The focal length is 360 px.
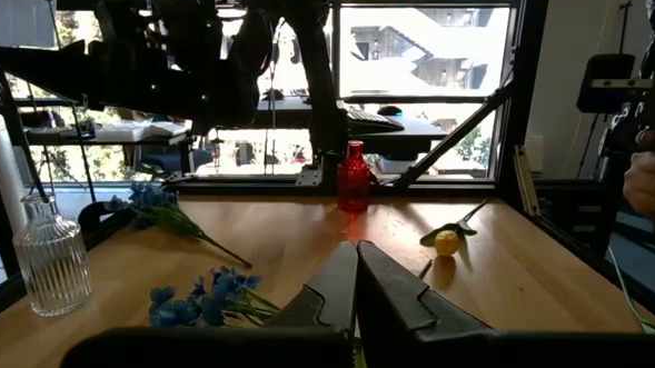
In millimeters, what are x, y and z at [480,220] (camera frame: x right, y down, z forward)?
(273, 66, 639)

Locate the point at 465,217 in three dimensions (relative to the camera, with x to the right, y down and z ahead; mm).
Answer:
(245, 60, 640)

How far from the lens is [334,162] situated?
75.9 centimetres

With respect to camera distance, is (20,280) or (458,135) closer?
(20,280)

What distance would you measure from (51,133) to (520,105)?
2253 millimetres

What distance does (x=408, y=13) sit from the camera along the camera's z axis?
323.3 centimetres

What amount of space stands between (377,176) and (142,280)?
0.532 metres

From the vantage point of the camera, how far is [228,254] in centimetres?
51.2

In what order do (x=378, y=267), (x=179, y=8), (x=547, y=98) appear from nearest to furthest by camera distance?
1. (x=378, y=267)
2. (x=179, y=8)
3. (x=547, y=98)

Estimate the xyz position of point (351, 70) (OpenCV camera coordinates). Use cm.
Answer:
(22.7, -105.4, 338.2)

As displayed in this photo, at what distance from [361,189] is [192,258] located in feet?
1.071

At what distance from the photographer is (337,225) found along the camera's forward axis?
615mm

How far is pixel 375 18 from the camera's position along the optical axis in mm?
3254

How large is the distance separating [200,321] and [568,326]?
0.375 metres

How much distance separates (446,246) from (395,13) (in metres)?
3.209

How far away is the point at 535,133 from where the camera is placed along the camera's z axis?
3202 mm

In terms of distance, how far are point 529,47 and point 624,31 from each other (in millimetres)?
3274

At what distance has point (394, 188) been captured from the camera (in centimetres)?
76.3

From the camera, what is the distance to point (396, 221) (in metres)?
0.632

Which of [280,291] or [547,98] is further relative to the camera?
[547,98]

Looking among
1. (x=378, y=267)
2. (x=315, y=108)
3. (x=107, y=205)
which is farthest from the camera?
(x=315, y=108)

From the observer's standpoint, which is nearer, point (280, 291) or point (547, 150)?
point (280, 291)

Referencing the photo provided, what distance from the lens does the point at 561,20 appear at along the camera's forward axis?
2973 mm
